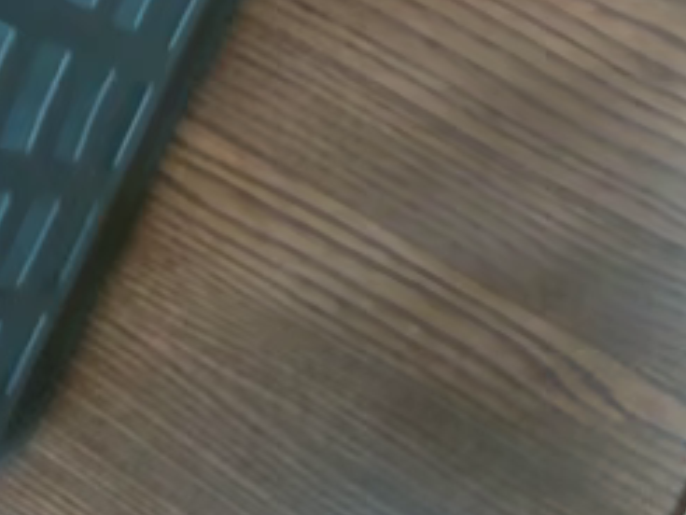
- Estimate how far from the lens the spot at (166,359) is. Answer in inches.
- Around 12.7 inches.
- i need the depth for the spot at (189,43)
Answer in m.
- Around 0.288 metres.
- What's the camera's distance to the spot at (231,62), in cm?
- Around 32.0 centimetres.
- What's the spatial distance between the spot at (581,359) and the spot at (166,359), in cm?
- Around 13.8 centimetres.
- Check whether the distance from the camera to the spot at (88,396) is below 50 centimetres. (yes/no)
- Yes.
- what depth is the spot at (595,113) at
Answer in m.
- Around 0.282 metres.
